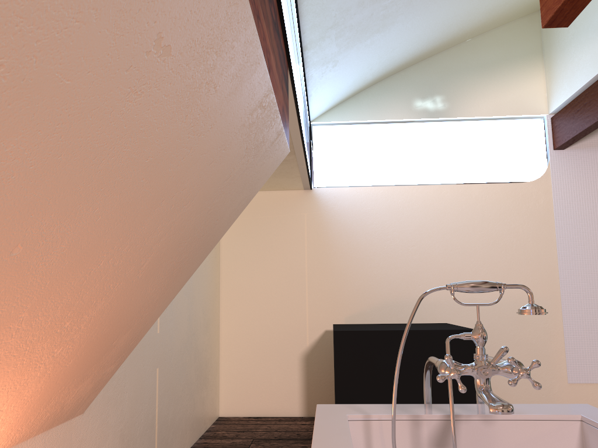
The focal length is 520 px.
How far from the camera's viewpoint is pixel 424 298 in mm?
4313

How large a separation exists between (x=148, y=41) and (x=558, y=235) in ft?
13.9

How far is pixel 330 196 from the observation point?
447 centimetres

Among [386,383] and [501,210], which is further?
[501,210]

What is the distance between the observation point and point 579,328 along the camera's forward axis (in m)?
4.21

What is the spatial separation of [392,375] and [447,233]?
163 centimetres

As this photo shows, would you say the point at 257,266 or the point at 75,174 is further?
the point at 257,266

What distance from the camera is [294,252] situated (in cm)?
443

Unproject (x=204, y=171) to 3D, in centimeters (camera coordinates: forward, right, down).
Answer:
(139, -25, -20)

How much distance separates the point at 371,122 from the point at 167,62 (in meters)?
3.84

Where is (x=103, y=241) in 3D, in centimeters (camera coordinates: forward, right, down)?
(114, -43, -1)

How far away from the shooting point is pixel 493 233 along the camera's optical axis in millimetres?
4344

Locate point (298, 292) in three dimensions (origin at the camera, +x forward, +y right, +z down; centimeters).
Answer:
(438, -1, 41)

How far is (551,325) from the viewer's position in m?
4.23

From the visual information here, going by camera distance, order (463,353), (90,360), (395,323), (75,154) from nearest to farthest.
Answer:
(75,154), (90,360), (463,353), (395,323)

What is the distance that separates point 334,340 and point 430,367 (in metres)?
1.71

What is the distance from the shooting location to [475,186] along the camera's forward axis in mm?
4408

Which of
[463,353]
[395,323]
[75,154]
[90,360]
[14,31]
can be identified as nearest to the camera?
[14,31]

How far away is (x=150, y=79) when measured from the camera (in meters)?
0.90

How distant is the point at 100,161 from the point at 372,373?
2.59 metres

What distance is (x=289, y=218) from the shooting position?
4.46m

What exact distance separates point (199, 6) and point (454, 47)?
4.28m

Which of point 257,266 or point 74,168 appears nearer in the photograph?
point 74,168
